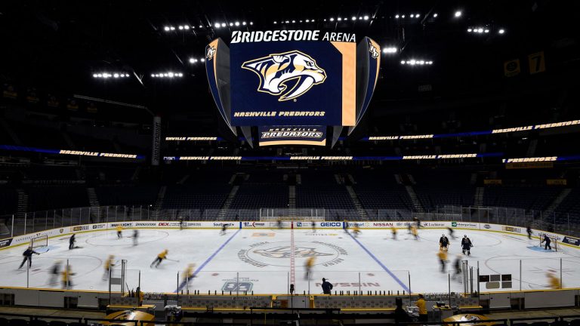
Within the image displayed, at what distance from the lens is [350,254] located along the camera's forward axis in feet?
67.3

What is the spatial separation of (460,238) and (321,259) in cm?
1570

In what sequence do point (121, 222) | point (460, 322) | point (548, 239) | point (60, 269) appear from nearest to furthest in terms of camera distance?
point (460, 322)
point (60, 269)
point (548, 239)
point (121, 222)

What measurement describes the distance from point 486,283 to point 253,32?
695 inches

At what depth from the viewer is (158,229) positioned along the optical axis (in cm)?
3250

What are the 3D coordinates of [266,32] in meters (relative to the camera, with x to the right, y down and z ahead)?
(-1.51, -8.28, 18.91)

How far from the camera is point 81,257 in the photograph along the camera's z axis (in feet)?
63.5

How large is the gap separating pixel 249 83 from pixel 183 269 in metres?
11.9

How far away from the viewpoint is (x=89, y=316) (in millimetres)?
9906

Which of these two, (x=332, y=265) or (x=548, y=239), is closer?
(x=332, y=265)

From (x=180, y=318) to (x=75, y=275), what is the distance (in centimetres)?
1157

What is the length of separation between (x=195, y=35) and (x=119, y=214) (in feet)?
68.1

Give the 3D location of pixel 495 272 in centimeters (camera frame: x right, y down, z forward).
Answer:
(1065, 565, 1538)

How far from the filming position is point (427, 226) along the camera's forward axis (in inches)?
1275

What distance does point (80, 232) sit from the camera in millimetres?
29234

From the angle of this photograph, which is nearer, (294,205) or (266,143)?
(266,143)

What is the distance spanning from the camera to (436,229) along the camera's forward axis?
31781 mm

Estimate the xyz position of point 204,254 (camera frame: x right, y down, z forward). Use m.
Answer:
(-5.95, 6.36, 20.62)

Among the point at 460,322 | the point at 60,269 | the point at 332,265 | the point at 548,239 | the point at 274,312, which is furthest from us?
the point at 548,239

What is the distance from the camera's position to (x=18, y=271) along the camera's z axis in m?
16.2

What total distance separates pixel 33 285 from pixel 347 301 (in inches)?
557

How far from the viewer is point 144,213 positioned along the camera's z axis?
3366 centimetres

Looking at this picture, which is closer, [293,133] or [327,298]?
[327,298]
